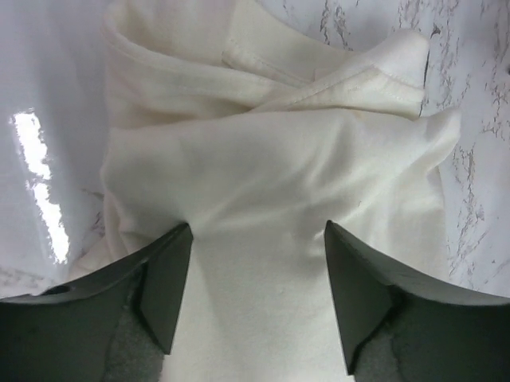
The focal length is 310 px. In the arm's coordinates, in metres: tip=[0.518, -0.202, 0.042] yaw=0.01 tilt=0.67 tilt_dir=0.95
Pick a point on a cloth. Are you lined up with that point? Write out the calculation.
Cloth: pixel (256, 133)
Where the gripper would land if lowered straight down: (256, 231)
Error right in the picture ≈ -0.003 m
Error up in the picture ≈ 0.048 m
Picture right, in the arm's axes = (cos(yaw), sin(yaw)) = (cos(0.01), sin(0.01)) = (1.000, 0.010)
Picture up, in the arm's axes = (-sin(yaw), cos(yaw)) = (-0.010, 1.000)
Move = error right × picture right + error up × picture up = -0.003 × (1.000, 0.010) + 0.048 × (-0.010, 1.000) = (-0.003, 0.048) m
New position = tip + move = (0.518, -0.202) + (-0.003, 0.048) = (0.515, -0.154) m
Length of the move = √((-0.003)² + 0.048²) = 0.048 m
Lined up (within 0.02 m)? 0.048 ≥ 0.02, so no
